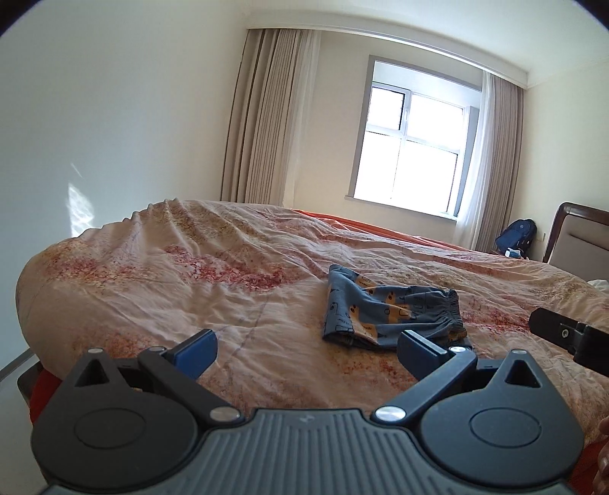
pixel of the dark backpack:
(515, 234)
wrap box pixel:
No wrap box in view.
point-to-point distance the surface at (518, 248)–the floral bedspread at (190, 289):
9.0ft.
